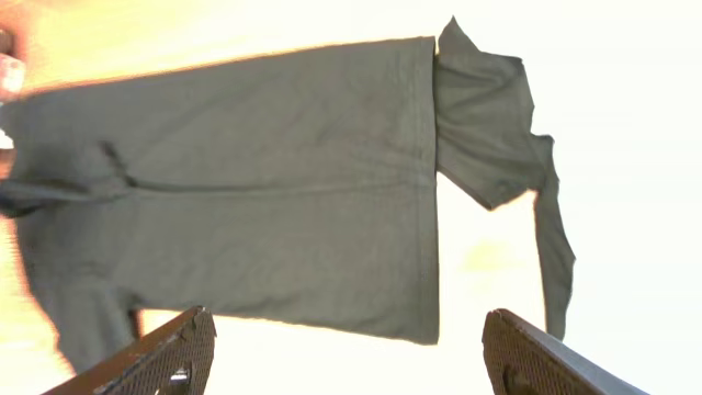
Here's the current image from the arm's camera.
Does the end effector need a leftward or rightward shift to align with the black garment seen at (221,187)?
left
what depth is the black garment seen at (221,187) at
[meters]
about 0.446 meters
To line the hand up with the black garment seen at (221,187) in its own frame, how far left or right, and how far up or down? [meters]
left: 0.161 meters, down: 0.104 meters
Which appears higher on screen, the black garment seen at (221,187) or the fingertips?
the black garment seen at (221,187)
